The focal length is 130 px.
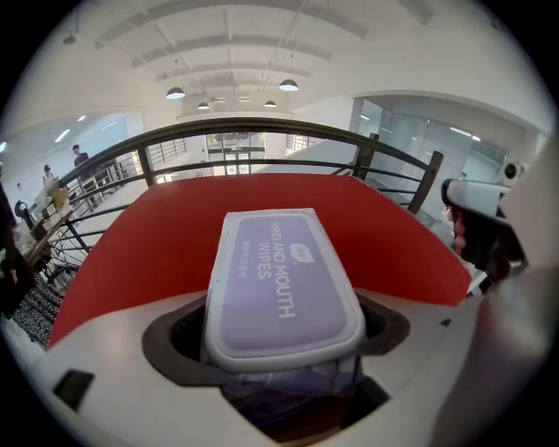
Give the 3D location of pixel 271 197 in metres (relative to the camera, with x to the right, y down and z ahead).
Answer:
(-0.039, -0.093, 0.451)

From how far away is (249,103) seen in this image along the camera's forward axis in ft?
15.226

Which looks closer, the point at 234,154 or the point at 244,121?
the point at 244,121

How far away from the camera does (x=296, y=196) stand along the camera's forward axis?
1.541 feet

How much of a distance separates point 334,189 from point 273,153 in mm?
7186

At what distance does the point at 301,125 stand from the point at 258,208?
591 mm

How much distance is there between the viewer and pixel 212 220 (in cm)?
33.0

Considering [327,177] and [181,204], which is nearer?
[181,204]

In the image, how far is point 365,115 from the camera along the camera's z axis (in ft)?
10.331

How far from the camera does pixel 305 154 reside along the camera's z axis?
82.88 inches

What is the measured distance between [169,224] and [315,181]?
61.9 cm

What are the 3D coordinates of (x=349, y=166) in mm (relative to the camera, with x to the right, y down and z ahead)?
(516, -447, 897)

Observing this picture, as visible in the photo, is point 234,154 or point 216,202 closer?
point 216,202

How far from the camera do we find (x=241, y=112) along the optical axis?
16.103 feet

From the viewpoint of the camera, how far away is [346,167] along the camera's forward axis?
2.947ft

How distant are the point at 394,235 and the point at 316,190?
331 mm

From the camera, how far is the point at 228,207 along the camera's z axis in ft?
1.268
